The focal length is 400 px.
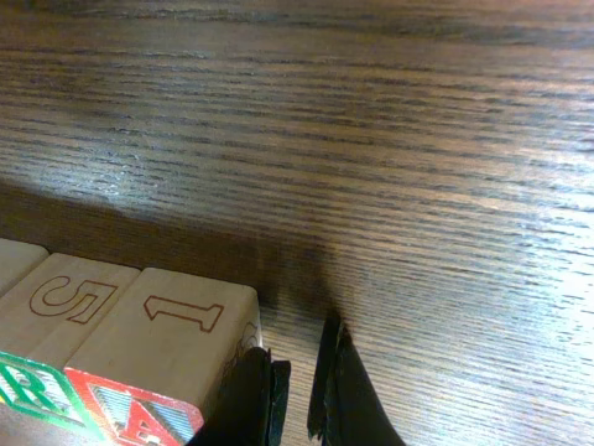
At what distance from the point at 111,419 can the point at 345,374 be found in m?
0.05

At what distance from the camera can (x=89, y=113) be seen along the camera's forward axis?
0.08 metres

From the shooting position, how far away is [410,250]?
75mm

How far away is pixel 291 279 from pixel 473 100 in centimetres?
4.9

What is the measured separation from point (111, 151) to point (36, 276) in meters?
0.04

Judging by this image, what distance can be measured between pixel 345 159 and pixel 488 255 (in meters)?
0.03

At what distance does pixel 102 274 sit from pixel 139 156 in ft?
0.12

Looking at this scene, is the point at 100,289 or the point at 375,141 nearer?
the point at 375,141

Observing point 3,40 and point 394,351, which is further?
point 394,351

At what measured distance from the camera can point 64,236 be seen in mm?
100

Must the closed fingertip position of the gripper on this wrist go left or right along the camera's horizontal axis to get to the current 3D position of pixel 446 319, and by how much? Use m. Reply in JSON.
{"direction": "right", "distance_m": 0.036}

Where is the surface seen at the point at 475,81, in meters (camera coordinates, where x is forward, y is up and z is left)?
(0.056, 0.019, -0.024)

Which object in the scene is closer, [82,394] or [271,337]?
[82,394]

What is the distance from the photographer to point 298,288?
0.290 feet

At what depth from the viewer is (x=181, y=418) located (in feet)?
0.24

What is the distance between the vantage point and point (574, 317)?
7.5 cm

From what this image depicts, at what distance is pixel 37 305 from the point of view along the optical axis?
0.09m

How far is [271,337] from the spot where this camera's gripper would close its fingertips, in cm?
0.9

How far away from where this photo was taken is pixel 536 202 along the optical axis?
0.06 metres

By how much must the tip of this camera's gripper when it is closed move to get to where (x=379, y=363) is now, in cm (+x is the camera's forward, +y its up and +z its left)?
(0.2, 0.1, -2.5)

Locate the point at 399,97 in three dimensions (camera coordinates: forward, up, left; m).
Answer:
(0.060, 0.018, -0.015)

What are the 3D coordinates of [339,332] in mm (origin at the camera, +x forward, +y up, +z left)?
(90, -24, -9)

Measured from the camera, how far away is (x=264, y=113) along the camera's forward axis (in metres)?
0.07

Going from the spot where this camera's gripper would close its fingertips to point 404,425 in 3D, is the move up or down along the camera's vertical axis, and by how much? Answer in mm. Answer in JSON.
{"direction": "down", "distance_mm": 19}

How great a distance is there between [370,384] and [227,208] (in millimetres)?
42
